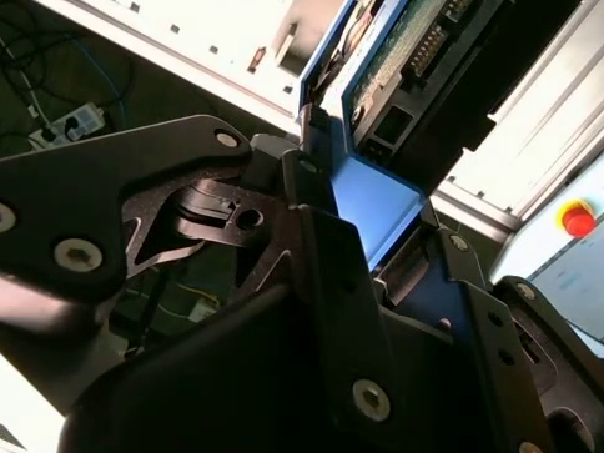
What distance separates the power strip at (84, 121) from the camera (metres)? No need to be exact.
Maybe 1.40 metres.
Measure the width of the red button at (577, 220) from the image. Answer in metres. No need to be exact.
0.03 metres
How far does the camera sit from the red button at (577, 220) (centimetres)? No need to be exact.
It's 49 centimetres away.
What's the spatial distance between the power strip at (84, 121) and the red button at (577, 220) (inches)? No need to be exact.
It's about 52 inches.
